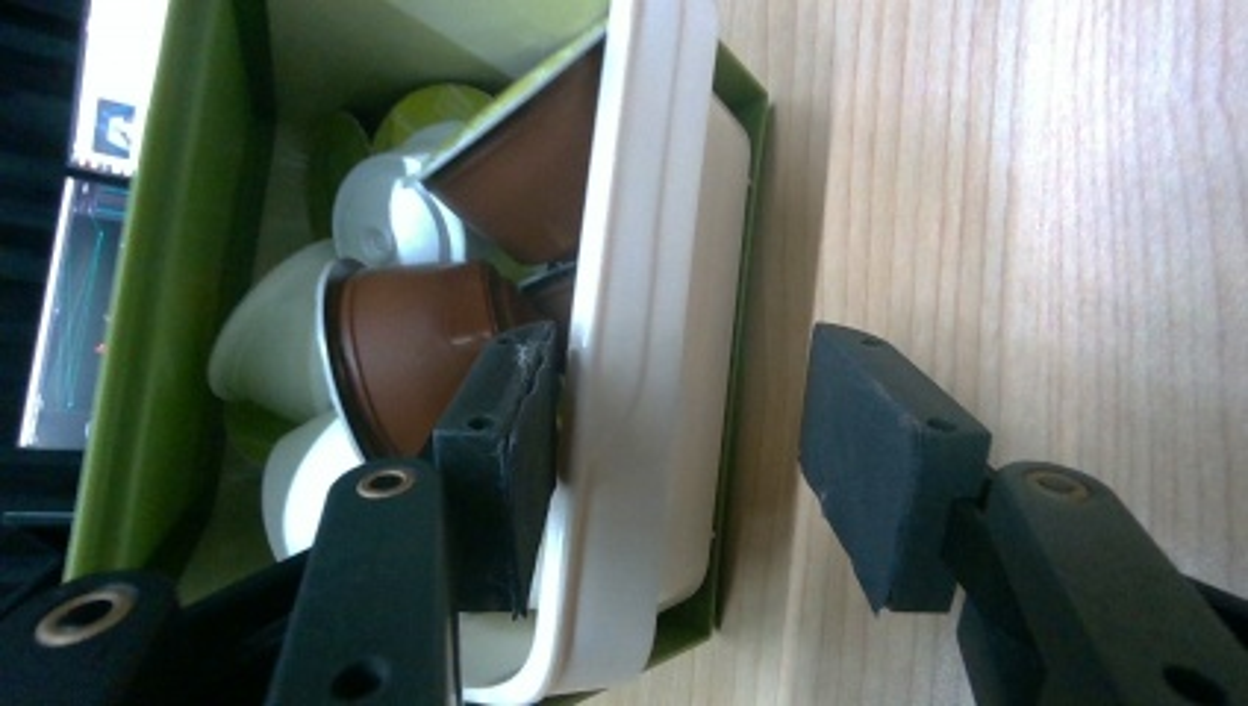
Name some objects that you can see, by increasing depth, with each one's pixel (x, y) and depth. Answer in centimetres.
white plastic tray: [628, 533]; 10.6 cm
brown coffee capsule: [401, 342]; 11.1 cm
brown coffee capsule: [519, 186]; 11.9 cm
green box: [163, 486]; 12.8 cm
computer monitor: [119, 66]; 140.2 cm

